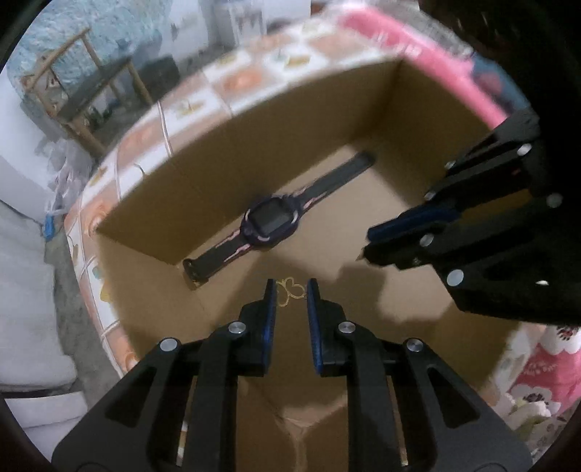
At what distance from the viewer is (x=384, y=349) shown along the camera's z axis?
2.74 inches

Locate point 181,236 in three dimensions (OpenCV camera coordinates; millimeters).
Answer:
(-95, 4, 176)

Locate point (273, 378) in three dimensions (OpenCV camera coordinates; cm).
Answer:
(-1.6, 13.5, 17.1)

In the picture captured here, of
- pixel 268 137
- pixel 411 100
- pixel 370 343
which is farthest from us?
pixel 411 100

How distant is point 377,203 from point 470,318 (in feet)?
0.49

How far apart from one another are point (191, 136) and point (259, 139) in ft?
0.55

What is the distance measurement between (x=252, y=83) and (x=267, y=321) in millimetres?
343

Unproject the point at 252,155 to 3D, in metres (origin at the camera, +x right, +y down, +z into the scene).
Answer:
(-0.030, -0.057, 0.161)

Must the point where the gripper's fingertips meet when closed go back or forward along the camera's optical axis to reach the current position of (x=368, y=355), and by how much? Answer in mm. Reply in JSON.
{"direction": "back", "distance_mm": 67}

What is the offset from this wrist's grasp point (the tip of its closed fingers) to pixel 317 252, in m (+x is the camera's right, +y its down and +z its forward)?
(0.024, -0.015, 0.076)

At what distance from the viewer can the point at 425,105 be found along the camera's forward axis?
0.557 ft

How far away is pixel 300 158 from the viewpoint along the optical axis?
205 millimetres

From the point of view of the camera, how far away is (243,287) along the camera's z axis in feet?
0.65

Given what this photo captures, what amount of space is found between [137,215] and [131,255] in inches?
1.31

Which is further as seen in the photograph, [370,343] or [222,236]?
[222,236]

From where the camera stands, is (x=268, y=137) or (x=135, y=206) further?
(x=268, y=137)

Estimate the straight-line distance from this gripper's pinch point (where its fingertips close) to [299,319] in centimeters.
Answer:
7.3

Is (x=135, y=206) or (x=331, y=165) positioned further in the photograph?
(x=331, y=165)

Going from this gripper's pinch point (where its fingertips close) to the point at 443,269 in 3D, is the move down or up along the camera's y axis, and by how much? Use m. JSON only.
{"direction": "up", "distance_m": 0.019}

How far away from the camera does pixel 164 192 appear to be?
0.422ft

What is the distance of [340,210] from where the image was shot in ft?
0.72

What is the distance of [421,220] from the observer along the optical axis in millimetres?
103

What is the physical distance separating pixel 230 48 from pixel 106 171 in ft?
4.85

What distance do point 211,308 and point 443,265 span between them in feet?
0.62

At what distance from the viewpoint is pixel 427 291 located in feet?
0.62

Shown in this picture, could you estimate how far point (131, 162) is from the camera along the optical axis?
0.844ft

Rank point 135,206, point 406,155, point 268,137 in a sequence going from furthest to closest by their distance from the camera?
point 406,155 > point 268,137 > point 135,206
